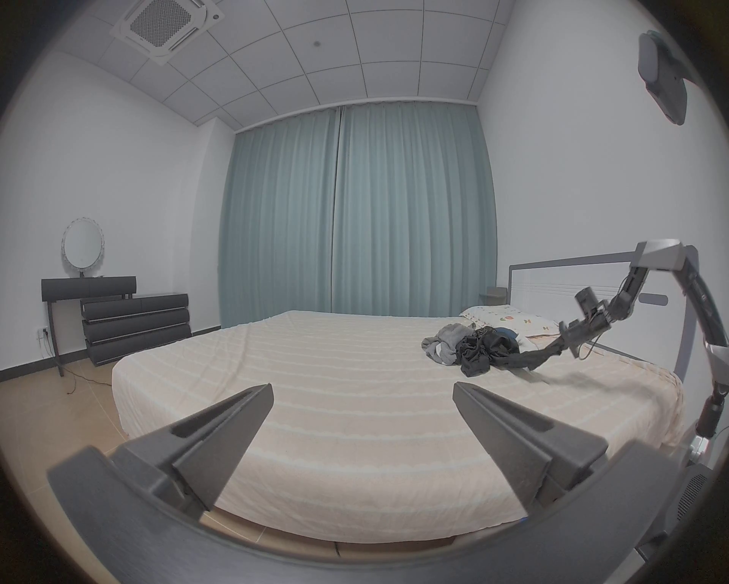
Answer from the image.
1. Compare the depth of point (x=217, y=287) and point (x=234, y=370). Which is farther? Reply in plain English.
Of the two, point (x=217, y=287) and point (x=234, y=370), the farther is point (x=217, y=287).
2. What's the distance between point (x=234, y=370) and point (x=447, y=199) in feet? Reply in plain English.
A string stretched from point (x=234, y=370) to point (x=447, y=199) would measure 7.0 feet.
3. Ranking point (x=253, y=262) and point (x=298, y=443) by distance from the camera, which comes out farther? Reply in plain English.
Comparing how far point (x=253, y=262) and point (x=298, y=443) are from the camera, the farther is point (x=253, y=262).
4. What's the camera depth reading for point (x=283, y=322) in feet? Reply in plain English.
The z-distance from the camera to point (x=283, y=322) is 4.1 feet.
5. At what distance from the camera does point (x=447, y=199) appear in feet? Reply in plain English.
From the viewpoint of this photo, point (x=447, y=199) is 5.9 feet away.
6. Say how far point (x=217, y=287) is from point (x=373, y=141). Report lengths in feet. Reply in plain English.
From point (x=217, y=287) to point (x=373, y=141) it is 8.7 feet.
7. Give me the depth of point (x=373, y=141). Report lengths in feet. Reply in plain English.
From the lens, point (x=373, y=141) is about 6.1 feet away.
